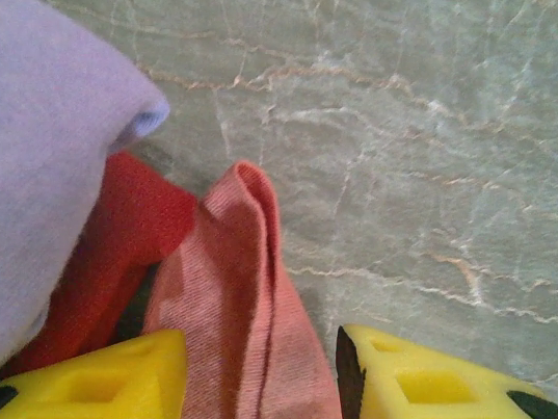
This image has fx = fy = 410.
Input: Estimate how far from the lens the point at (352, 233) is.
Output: 11.4 cm.
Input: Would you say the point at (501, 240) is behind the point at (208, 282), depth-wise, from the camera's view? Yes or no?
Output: Yes.
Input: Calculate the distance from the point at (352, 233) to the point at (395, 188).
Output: 1.8 cm.
